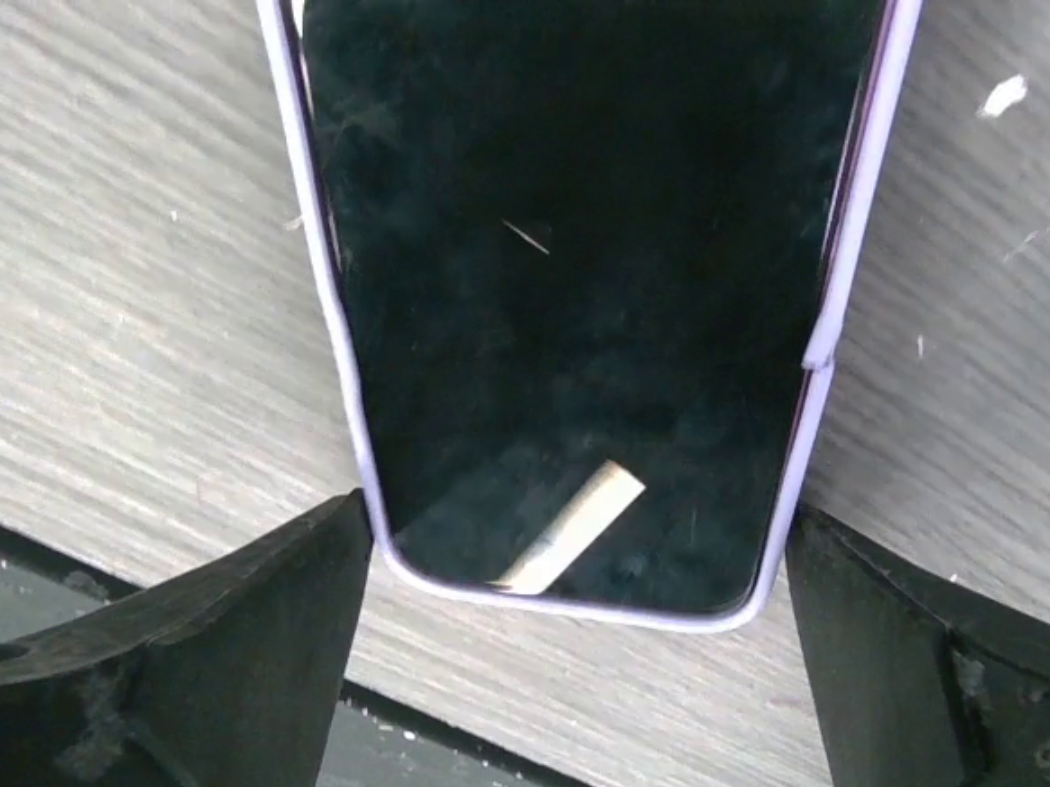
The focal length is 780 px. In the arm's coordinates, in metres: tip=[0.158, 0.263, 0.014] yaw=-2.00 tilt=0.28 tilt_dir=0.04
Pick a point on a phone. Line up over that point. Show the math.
Phone: at (588, 166)
Going straight down, the gripper lands at: (573, 522)
Offset right in the image ≈ 0.004 m
Offset up in the image ≈ 0.070 m
Image right, in the arm's axes = (cos(yaw), sin(yaw)) = (cos(-2.00), sin(-2.00)) = (-0.416, -0.909)
Image up, in the arm's axes = (-sin(yaw), cos(yaw)) = (0.909, -0.416)
Move = offset right × image right + offset up × image up = 0.004 × (-0.416, -0.909) + 0.070 × (0.909, -0.416) = (0.062, -0.033) m
New position = tip + move = (0.158, 0.263) + (0.062, -0.033) = (0.220, 0.230) m
Distance to move = √(0.062² + (-0.033)²) = 0.070 m
Already lined up (within 0.02 m)? 0.070 ≥ 0.02, so no
